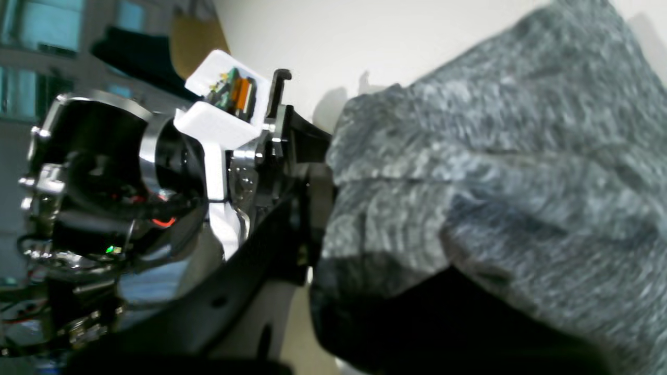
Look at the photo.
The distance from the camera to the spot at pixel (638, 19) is 5.5in.
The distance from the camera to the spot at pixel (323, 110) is 12.5in.
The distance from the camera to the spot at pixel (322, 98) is 12.7in.
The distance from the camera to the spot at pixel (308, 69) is 13.7in.
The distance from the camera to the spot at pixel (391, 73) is 10.0in.
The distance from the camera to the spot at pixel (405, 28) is 9.8in.
